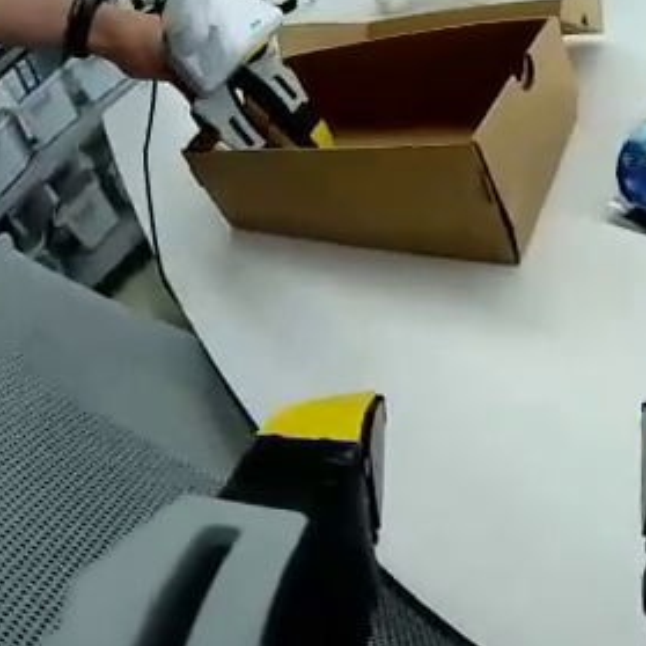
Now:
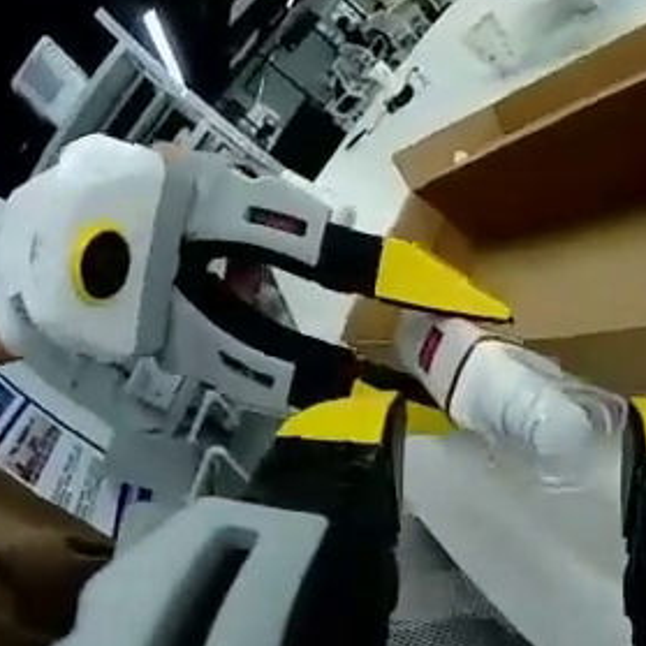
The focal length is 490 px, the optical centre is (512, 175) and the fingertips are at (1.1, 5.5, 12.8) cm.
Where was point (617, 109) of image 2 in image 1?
[465, 39]
